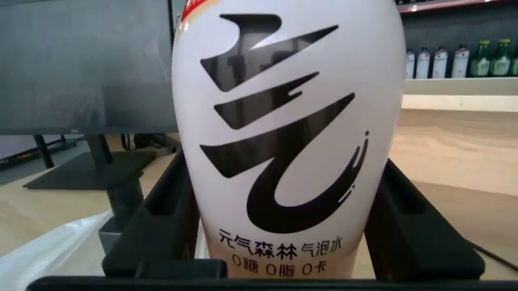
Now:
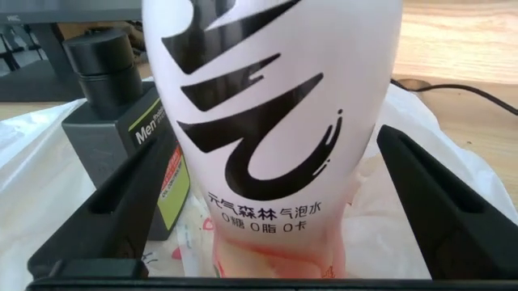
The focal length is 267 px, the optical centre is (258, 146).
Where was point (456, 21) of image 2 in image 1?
[425, 147]
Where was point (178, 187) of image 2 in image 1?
hidden
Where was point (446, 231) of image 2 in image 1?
on the gripper
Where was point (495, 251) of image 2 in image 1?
on the gripper
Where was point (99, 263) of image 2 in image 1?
on the gripper
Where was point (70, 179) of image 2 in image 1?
hidden
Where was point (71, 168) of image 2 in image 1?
hidden
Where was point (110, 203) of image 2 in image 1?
on the gripper
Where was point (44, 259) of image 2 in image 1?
on the gripper
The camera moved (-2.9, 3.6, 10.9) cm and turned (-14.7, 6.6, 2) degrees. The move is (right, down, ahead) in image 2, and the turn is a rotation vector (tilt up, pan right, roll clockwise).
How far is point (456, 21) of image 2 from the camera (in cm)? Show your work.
In image 1: (425, 147)
Lens distortion: small
With the camera's turn undone = (425, 147) rotated by (14.7, -6.6, -2) degrees = (388, 74)
Shift in x = 388 - 456 = -68 px
Pixels from centre = 388 - 258 = 130 px
Depth = (focal length * move right - pixels from centre * move ahead) / shift = (267 * (-2.9) - 130 * 10.9) / (-68) = (-774.3 - 1417) / (-68) = -2191.3 / (-68) = 32.2 cm
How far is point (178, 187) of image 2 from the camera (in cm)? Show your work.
In image 1: hidden, so can't triangulate
Estimated depth ~ 19.5 cm
